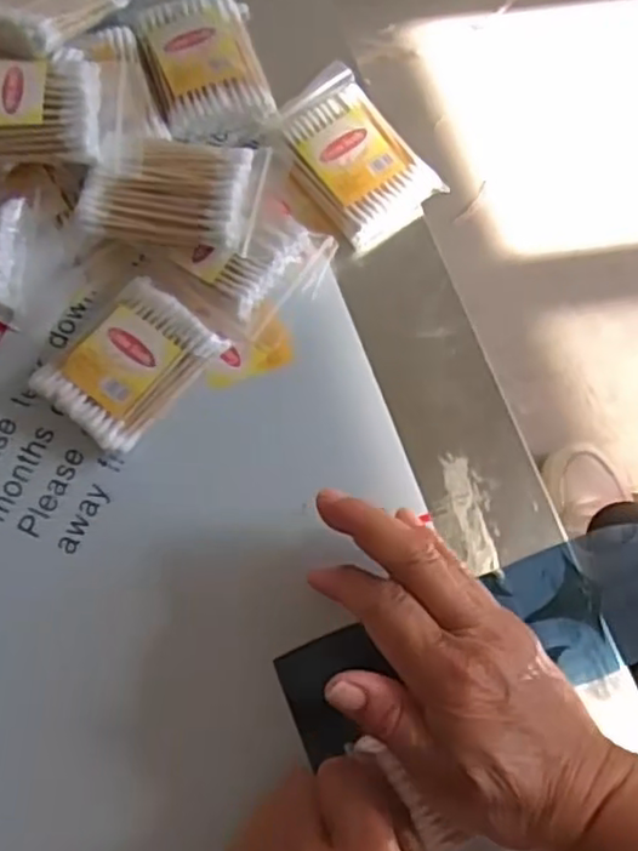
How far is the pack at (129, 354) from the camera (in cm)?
38.3
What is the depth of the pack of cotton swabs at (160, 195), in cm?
39.0
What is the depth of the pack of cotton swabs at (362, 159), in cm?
41.9
